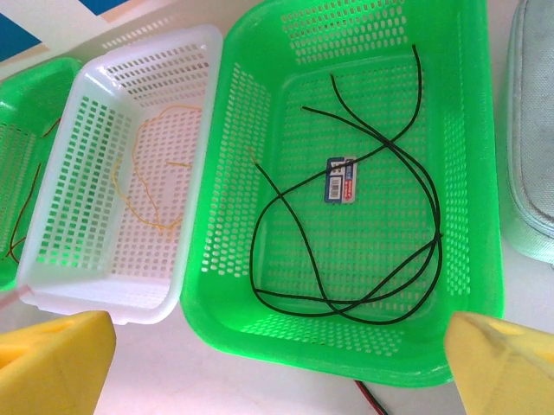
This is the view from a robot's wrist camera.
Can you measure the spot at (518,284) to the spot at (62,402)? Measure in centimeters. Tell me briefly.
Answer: ~33.9 centimeters
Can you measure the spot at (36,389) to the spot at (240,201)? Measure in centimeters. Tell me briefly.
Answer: ~32.2 centimeters
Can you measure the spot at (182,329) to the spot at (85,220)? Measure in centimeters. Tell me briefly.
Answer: ~21.9 centimeters
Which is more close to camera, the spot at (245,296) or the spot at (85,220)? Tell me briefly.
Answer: The spot at (245,296), I think.
